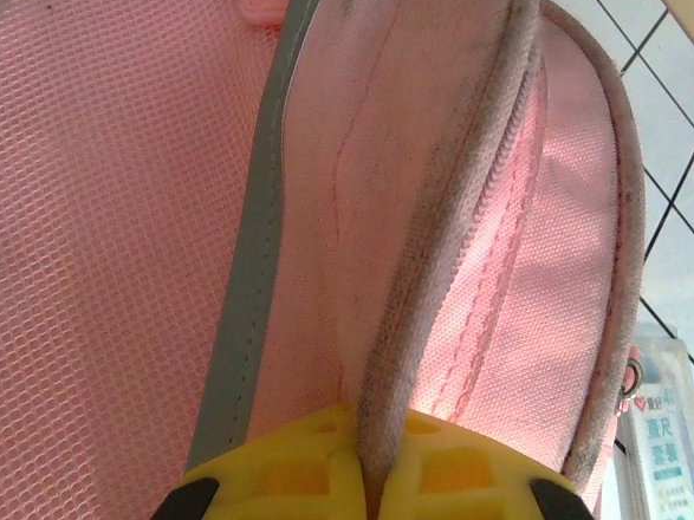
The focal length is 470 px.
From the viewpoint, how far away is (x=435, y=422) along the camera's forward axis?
0.08m

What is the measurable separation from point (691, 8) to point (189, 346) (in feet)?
1.94

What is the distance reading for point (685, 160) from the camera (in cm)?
39.7

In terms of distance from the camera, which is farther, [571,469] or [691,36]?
[691,36]

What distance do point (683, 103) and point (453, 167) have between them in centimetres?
46.3

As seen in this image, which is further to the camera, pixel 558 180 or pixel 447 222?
pixel 558 180

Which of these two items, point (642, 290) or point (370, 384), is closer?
point (370, 384)

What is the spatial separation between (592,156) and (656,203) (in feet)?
1.04

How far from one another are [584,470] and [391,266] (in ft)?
0.20

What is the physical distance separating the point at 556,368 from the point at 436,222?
0.05 meters

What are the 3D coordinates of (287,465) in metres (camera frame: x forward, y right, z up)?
(0.071, -0.009, -0.031)

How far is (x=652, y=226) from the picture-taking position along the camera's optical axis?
35.5 cm

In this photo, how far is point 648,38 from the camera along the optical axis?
0.42 metres

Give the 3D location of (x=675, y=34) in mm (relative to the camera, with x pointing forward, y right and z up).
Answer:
(443, 318, 218)

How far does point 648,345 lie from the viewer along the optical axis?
0.32 metres

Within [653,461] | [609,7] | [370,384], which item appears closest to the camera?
[370,384]

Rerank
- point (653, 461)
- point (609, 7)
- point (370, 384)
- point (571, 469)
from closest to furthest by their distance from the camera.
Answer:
point (370, 384) → point (571, 469) → point (653, 461) → point (609, 7)

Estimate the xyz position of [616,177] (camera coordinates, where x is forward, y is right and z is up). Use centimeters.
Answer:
(11.2, 6.5, 2.0)

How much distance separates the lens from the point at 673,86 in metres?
0.42

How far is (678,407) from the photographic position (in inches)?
12.49

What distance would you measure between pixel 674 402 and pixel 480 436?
324 millimetres

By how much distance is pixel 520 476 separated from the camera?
64 mm

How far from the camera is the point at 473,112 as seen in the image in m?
0.08
